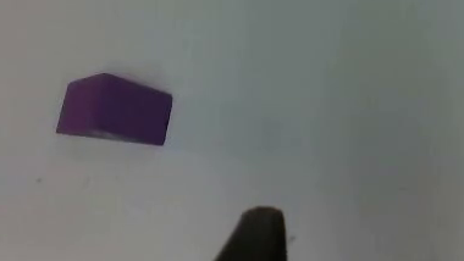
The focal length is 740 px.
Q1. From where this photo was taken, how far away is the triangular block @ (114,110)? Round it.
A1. 38 cm

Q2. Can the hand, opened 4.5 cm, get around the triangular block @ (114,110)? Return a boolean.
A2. true

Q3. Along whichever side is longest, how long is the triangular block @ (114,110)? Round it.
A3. 6 cm

